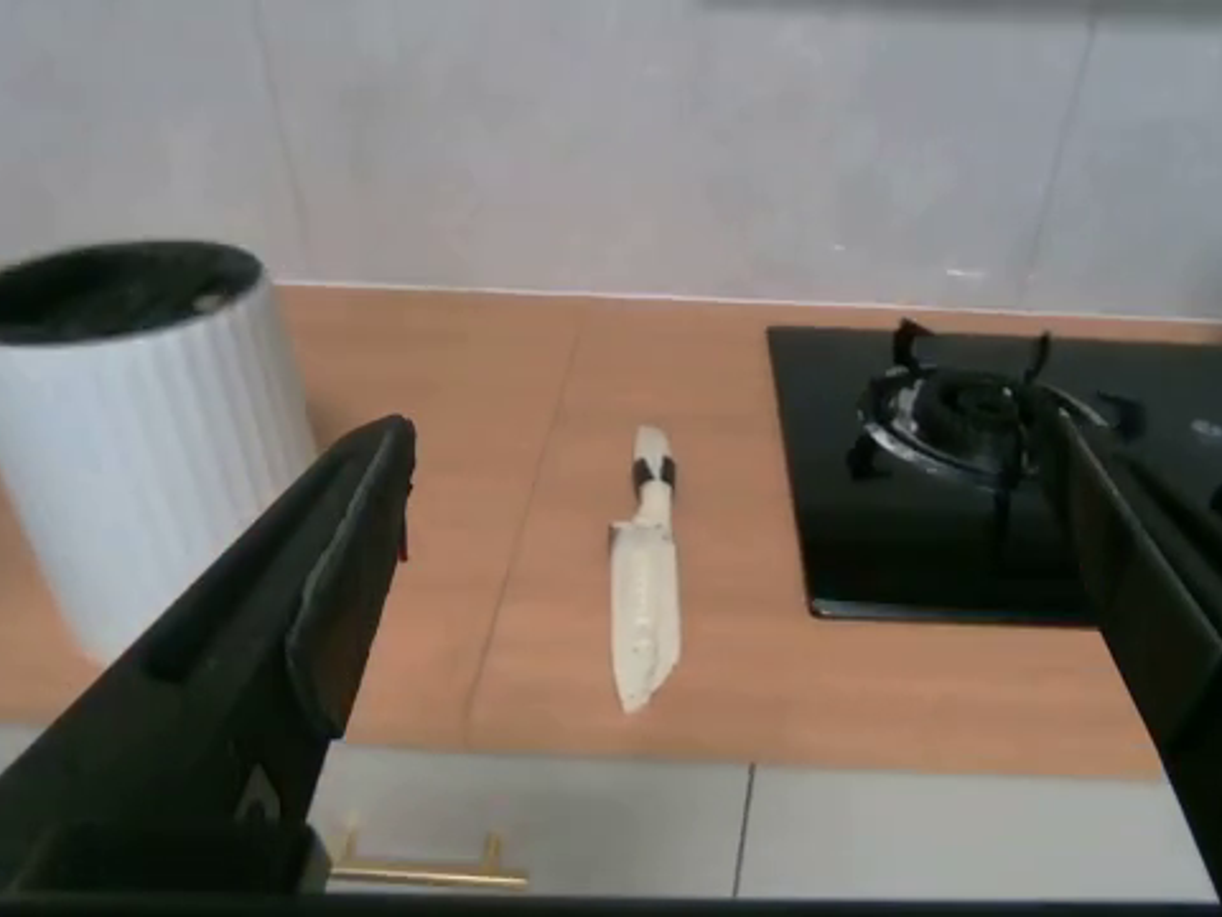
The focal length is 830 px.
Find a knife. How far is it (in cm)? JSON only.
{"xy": [647, 632], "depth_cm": 48.3}
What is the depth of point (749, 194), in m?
0.878
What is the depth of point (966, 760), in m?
0.445
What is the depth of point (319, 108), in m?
0.836
